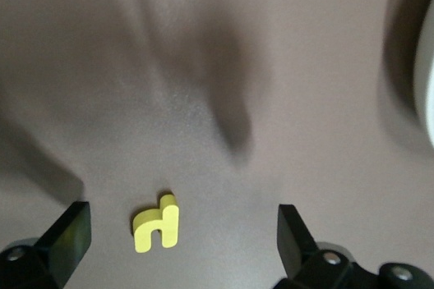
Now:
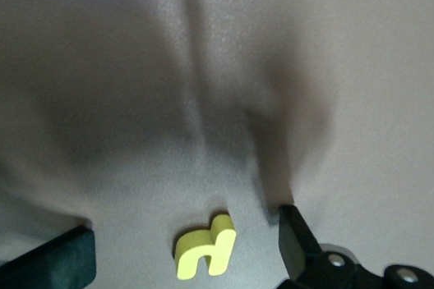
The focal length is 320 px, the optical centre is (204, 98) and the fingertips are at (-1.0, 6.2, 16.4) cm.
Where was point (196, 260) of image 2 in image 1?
[149, 234]
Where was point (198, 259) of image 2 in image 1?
[151, 233]
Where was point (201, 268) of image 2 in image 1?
[155, 241]
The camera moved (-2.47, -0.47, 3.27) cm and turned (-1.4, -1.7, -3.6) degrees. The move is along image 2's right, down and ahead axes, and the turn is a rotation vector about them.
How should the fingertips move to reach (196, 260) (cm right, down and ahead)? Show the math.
Same point in image 1: (149, 234)
Lens distortion: small
With the camera's turn undone = (149, 234) rotated by (1.4, 1.7, 3.6) degrees = (151, 221)
Shift in x = 151 − 196 = -45 px
Pixels from centre = 151 − 204 = -53 px
Depth = (focal length × move right − pixels from centre × move ahead) ÷ shift = (320 × (-2.47) − (-53) × 3.27) ÷ (-45) = (-790.4 − (-173.31)) ÷ (-45) = -617.09 ÷ (-45) = 13.7 cm
Right of the camera = (x − centre x) × depth ÷ focal length = (196 − 204) × 13.7 ÷ 320 = -0.3 cm
Down from the camera = (y − centre y) × depth ÷ focal length = (260 − 98) × 13.7 ÷ 320 = 6.9 cm
Offset = (right, down, depth) − fingertips = (-0.3, 6.9, 13.7) − (-1.0, 6.2, 16.4) = (0.7, 0.7, -2.7) cm
Between the fingers? maybe
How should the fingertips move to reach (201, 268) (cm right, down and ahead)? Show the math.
Same point in image 1: (155, 241)
Lens distortion: small
With the camera's turn undone = (155, 241) rotated by (1.4, 1.7, 3.6) degrees = (157, 228)
Shift in x = 157 − 201 = -44 px
Pixels from centre = 157 − 204 = -47 px
Depth = (focal length × move right − pixels from centre × move ahead) ÷ shift = (320 × (-2.47) − (-47) × 3.27) ÷ (-44) = (-790.4 − (-153.69)) ÷ (-44) = -636.71 ÷ (-44) = 14.5 cm
Right of the camera = (x − centre x) × depth ÷ focal length = (201 − 204) × 14.5 ÷ 320 = -0.1 cm
Down from the camera = (y − centre y) × depth ÷ focal length = (268 − 98) × 14.5 ÷ 320 = 7.7 cm
Offset = (right, down, depth) − fingertips = (-0.1, 7.7, 14.5) − (-1.0, 6.2, 16.4) = (0.9, 1.5, -1.9) cm
Between the fingers? maybe
